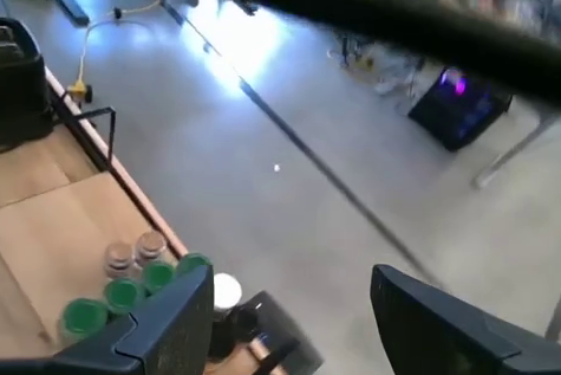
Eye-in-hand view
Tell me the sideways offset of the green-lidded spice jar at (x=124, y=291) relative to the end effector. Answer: left: 0.161 m
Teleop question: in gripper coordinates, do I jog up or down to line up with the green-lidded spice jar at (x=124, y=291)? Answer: down
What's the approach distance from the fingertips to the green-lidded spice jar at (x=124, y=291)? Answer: 0.273 m
